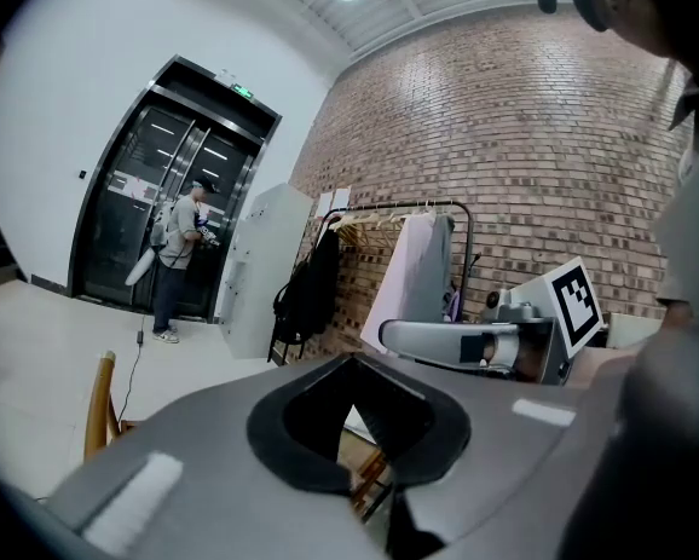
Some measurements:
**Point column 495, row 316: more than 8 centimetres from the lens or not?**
Yes.

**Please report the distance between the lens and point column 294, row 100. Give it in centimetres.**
Roughly 218.1 centimetres.

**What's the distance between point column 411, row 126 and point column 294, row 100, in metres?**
Roughly 2.418 metres.

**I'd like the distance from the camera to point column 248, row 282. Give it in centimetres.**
Roughly 162.6 centimetres.

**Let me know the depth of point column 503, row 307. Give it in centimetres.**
Roughly 14.1 centimetres.

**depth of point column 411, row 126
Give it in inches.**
Roughly 48.3 inches.

